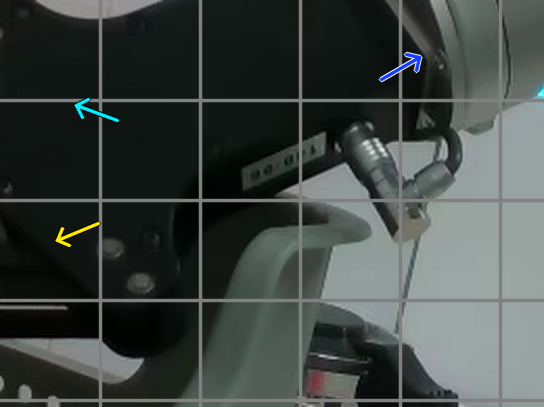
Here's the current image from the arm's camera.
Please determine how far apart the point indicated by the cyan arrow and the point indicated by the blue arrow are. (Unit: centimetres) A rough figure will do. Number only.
8
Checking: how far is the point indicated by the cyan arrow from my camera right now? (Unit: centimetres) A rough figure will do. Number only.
27
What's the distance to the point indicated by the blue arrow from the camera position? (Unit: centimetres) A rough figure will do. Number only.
29
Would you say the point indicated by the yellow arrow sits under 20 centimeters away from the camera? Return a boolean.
false
